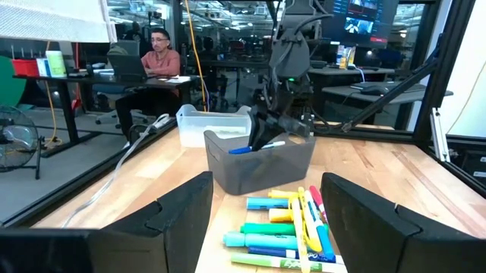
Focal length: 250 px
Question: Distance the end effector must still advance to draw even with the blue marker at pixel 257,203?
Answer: ~23.4 cm

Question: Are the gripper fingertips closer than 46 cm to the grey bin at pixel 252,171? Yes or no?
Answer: yes

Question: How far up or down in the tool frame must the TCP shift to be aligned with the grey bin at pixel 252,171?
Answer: 14.0 cm down

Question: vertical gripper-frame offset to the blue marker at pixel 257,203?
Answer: 17.3 cm down

